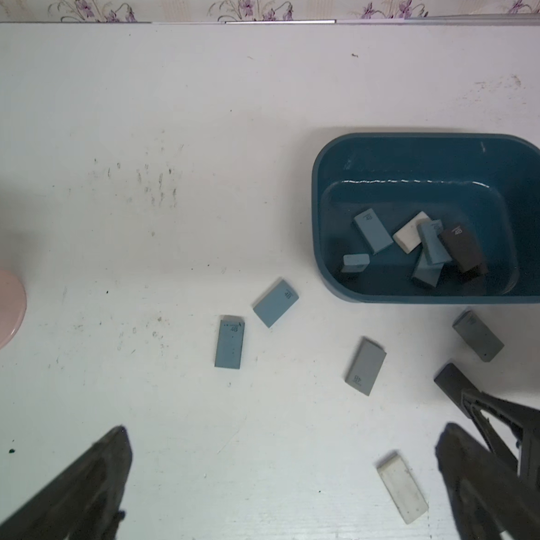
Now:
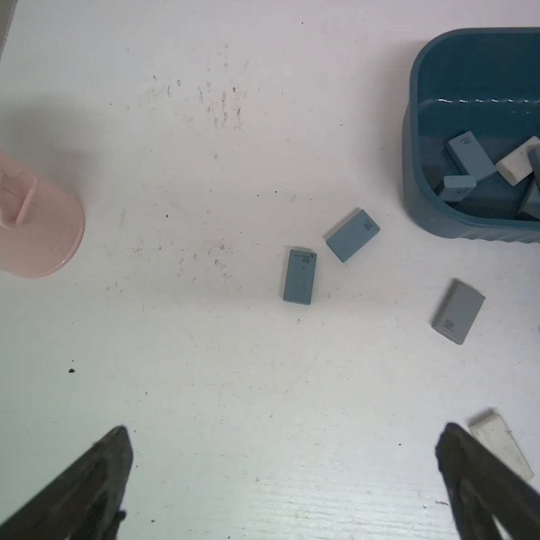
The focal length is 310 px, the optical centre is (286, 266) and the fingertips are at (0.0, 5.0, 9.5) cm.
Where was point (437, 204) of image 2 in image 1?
[335, 284]
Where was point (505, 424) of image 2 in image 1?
[405, 464]
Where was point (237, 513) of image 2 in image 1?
out of view
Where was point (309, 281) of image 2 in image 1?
[238, 348]
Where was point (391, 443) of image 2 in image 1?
[312, 491]
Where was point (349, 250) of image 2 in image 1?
[273, 317]
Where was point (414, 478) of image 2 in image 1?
[332, 520]
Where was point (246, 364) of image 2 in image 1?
[182, 429]
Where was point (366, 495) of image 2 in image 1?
out of view
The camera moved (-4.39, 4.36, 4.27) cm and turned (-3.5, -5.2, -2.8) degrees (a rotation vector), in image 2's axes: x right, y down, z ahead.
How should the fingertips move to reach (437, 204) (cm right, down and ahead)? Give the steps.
Match in image 1: (335, 284)
Lens distortion: small
With the camera's turn undone = (335, 284) rotated by (3.5, 5.2, 2.8) degrees = (364, 268)
Disparity in x = 364 - 437 = -73 px
Pixels from centre = 364 - 286 = 78 px
Depth = (focal length * move right - pixels from centre * move ahead) / disparity = (310 * (-4.39) - 78 * 4.27) / (-73) = (-1360.9 - 333.06) / (-73) = -1693.96 / (-73) = 23.2 cm
Right of the camera ≈ 11.3 cm
Down from the camera ≈ -4.3 cm
From the fingertips = (right, down, depth) - fingertips = (11.3, -4.3, 23.2) - (0.0, 5.0, 9.5) = (11.3, -9.3, 13.7) cm
Would the fingertips close on that exact spot? no
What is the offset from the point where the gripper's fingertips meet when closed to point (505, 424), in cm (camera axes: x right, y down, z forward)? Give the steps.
Match in image 1: (405, 464)
Lens distortion: small
With the camera's turn undone = (405, 464) rotated by (3.5, 5.2, 2.8) degrees = (424, 451)
Disparity in x = 424 - 505 = -81 px
Pixels from centre = 424 - 286 = 138 px
Depth = (focal length * move right - pixels from centre * move ahead) / disparity = (310 * (-4.39) - 138 * 4.27) / (-81) = (-1360.9 - 589.26) / (-81) = -1950.16 / (-81) = 24.1 cm
Right of the camera ≈ 17.0 cm
Down from the camera ≈ 11.6 cm
From the fingertips = (right, down, depth) - fingertips = (17.0, 11.6, 24.1) - (0.0, 5.0, 9.5) = (17.0, 6.6, 14.6) cm
Would the fingertips close on that exact spot? no
